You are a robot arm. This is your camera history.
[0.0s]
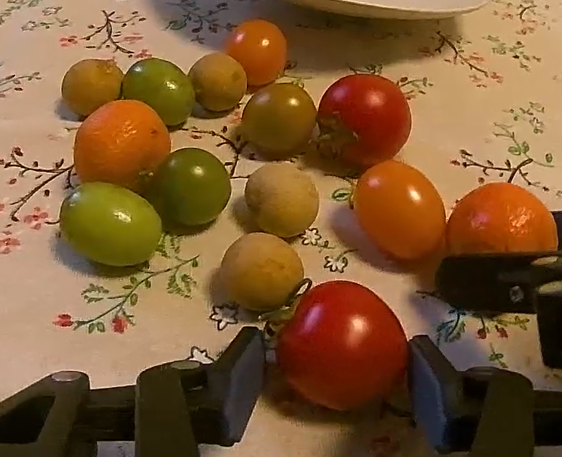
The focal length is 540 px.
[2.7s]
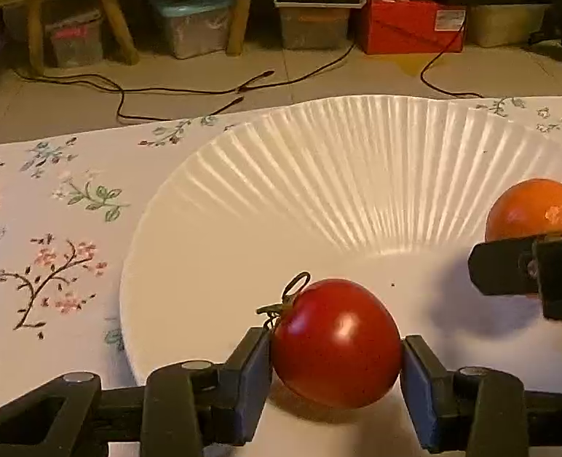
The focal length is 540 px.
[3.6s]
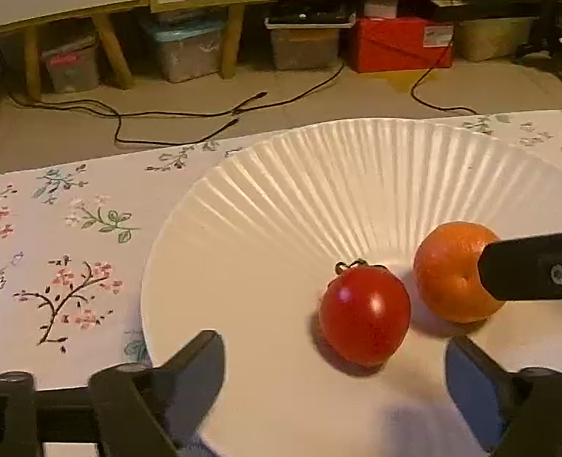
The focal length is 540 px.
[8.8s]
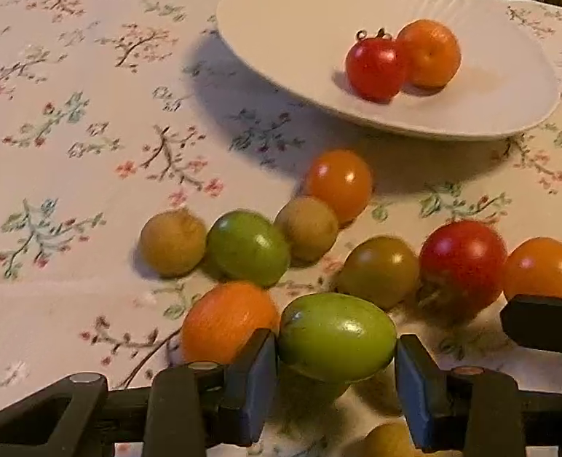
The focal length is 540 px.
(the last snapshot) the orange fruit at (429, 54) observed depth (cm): 30
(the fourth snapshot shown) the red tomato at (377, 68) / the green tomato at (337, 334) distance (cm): 19
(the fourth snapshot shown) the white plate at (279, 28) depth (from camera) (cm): 32
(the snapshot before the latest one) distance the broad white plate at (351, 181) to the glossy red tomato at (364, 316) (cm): 9
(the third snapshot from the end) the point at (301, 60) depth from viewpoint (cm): 108
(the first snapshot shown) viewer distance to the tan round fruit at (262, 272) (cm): 16
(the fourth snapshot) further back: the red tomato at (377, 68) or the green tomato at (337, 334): red tomato
